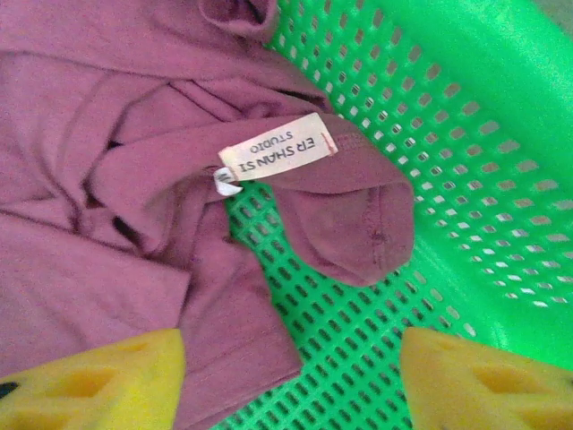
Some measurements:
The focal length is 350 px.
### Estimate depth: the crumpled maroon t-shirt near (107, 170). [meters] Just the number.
0.134

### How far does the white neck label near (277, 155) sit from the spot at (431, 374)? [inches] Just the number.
3.4

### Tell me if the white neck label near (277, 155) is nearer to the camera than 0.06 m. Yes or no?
no

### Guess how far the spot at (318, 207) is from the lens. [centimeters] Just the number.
14.8

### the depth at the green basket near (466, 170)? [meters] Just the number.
0.115

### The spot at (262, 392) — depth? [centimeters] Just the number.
15.5

